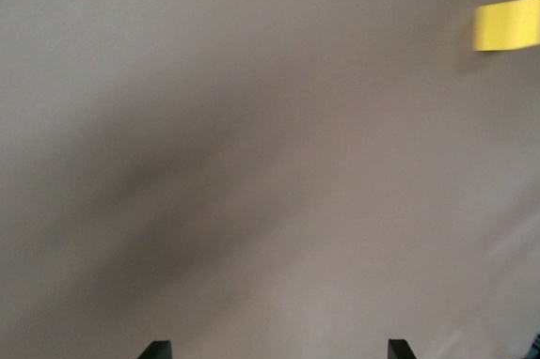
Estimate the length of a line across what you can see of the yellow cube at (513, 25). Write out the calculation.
Real size ≈ 5.2 cm
Edge pixels: (510, 1), (516, 49)
Size in pixels = √((516 − 510)² + (49 − 1)²) = 48 px
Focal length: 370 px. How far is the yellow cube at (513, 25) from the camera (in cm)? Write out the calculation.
Distance = focal length × real size ÷ size in pixels = 370 × 5.2 ÷ 48 = 40.1 cm
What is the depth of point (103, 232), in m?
0.320
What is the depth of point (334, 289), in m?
0.469
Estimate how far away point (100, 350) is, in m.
0.353
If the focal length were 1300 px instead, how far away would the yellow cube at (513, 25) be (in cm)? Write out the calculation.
Distance = focal length × real size ÷ size in pixels = 1300 × 5.2 ÷ 48 = 140.8 cm
